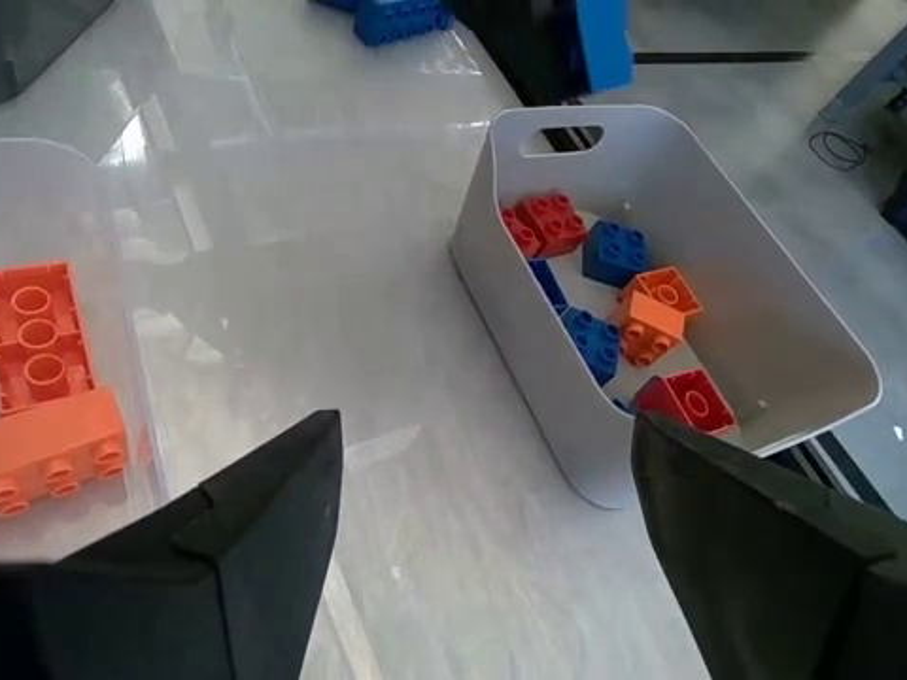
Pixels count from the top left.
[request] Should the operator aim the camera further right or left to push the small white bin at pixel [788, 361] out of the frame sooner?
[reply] left
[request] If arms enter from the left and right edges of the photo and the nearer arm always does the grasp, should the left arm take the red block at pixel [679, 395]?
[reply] no
